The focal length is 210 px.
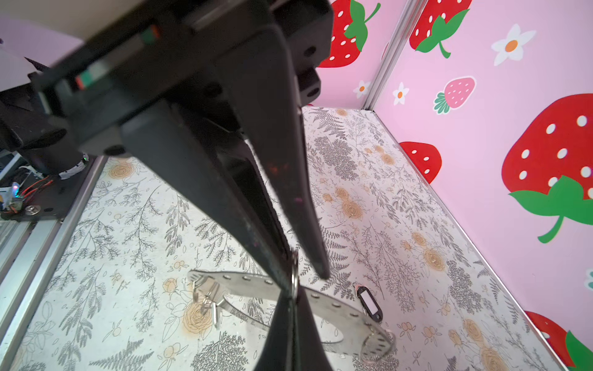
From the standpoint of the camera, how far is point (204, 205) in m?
0.069

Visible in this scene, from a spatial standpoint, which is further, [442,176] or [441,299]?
[442,176]

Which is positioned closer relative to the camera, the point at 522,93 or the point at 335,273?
the point at 335,273

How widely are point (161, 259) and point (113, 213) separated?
116 mm

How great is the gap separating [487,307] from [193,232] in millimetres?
513

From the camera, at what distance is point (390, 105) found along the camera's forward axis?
2.250 feet

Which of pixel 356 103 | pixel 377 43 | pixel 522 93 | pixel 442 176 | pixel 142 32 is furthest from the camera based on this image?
pixel 356 103

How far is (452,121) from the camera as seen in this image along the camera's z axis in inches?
19.77

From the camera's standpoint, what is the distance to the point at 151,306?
0.882 ft

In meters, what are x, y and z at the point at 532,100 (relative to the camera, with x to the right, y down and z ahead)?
(0.430, -0.134, 0.371)

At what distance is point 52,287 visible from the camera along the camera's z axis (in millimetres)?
262

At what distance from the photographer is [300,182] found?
70mm

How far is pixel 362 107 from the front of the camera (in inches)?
30.89

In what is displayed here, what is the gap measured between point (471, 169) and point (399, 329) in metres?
0.370

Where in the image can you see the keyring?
(339, 309)

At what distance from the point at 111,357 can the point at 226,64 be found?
0.335 m

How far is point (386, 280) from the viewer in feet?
1.151

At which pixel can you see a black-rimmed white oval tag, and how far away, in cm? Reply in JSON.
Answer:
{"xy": [370, 303], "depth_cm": 32.0}

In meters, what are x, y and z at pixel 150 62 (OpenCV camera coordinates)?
(-0.041, -0.032, 0.060)
